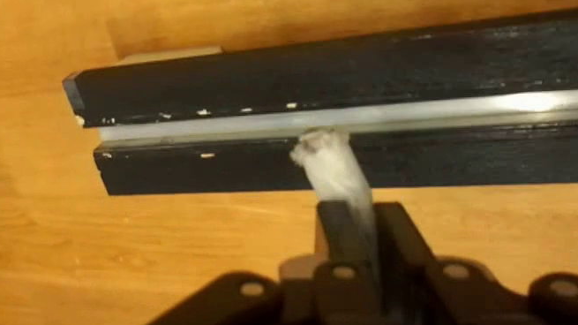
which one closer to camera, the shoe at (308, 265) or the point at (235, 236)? no shoe in view
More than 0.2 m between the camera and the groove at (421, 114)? yes
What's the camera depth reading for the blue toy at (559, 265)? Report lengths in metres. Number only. not in this picture
